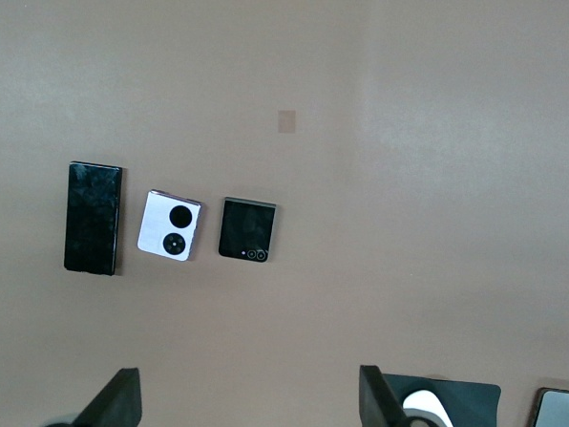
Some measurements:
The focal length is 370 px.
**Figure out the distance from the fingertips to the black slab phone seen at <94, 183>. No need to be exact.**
17 in

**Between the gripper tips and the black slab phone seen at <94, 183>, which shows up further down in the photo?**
the gripper tips

